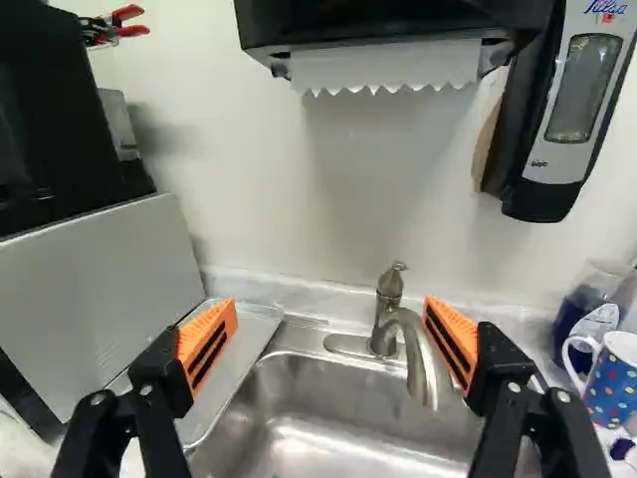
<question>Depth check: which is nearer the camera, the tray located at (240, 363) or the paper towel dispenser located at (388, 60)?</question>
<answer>the paper towel dispenser</answer>
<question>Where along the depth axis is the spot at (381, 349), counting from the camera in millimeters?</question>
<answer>490 millimeters</answer>
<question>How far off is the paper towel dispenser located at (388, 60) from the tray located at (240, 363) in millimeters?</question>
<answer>558 millimeters</answer>
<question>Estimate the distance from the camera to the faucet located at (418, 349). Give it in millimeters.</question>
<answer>284 millimeters</answer>
